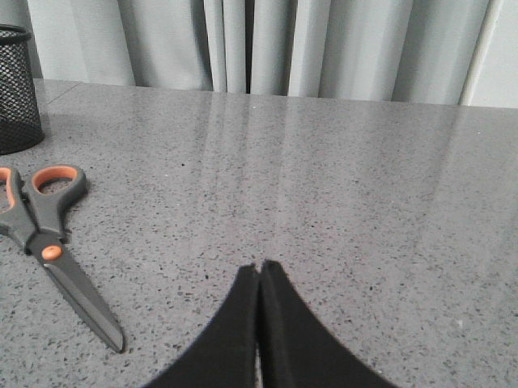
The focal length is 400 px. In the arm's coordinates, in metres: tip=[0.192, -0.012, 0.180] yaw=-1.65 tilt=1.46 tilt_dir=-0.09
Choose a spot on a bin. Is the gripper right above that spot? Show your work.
Bin: pixel (15, 88)
Going straight down, the gripper lands: below the picture
Error right in the picture ≈ -0.206 m
Error up in the picture ≈ 0.257 m
Picture right, in the arm's axes = (cos(yaw), sin(yaw)) = (cos(-1.65), sin(-1.65)) = (-0.079, -0.997)
Picture up, in the arm's axes = (-sin(yaw), cos(yaw)) = (0.997, -0.079)
Move = error right × picture right + error up × picture up = -0.206 × (-0.079, -0.997) + 0.257 × (0.997, -0.079) = (0.273, 0.185) m
New position = tip + move = (0.192, -0.012) + (0.273, 0.185) = (0.465, 0.173) m
Length of the move = √(0.273² + 0.185²) = 0.330 m
Lined up (within 0.02 m)? 0.330 ≥ 0.02, so no
